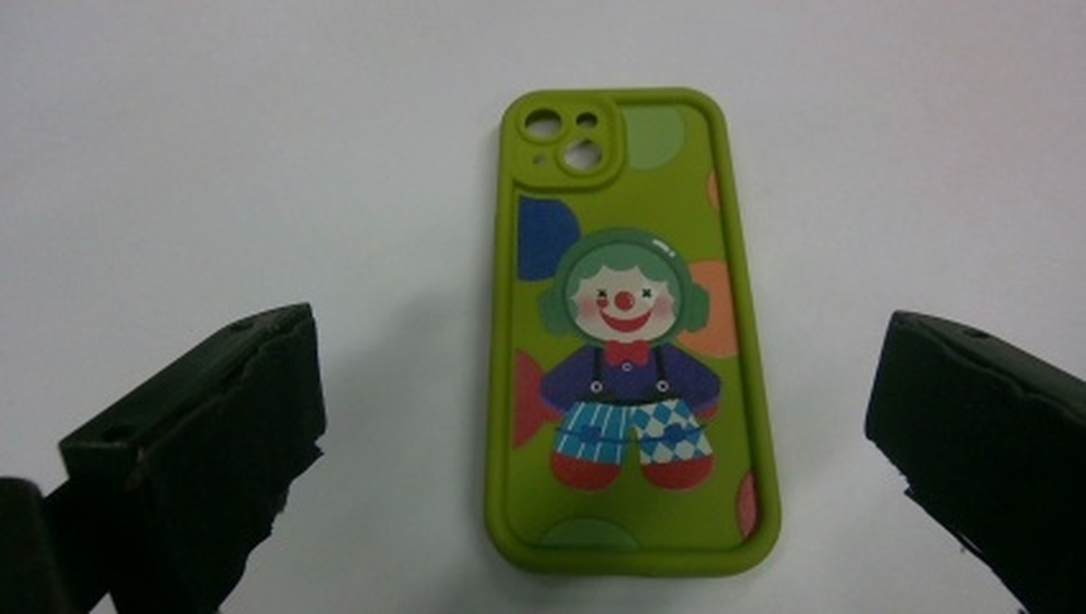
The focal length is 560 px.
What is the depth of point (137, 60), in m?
0.220
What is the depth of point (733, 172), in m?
0.176
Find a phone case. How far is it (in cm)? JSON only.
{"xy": [631, 472], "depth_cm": 14.4}
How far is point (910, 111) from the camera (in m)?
0.197
